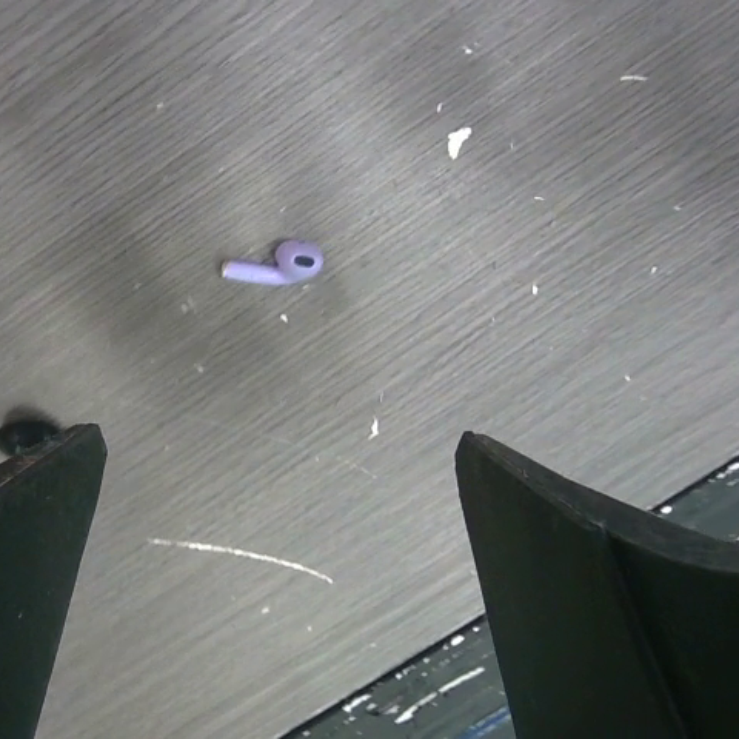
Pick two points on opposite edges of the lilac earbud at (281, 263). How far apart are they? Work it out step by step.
Actual size ~ 3.3 cm
Edges: (223, 278), (322, 253)
Size in pixels = sqrt((322 - 223)**2 + (278 - 253)**2) = 102 px
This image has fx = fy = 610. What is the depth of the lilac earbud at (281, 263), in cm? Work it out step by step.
Depth = focal length * actual size / size in pixels = 610 * 3.3 / 102 = 19.7 cm
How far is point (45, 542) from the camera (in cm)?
11.5
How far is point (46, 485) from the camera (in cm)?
11.5
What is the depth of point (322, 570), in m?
0.252
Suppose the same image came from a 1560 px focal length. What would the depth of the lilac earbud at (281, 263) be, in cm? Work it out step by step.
Depth = focal length * actual size / size in pixels = 1560 * 3.3 / 102 = 50.5 cm
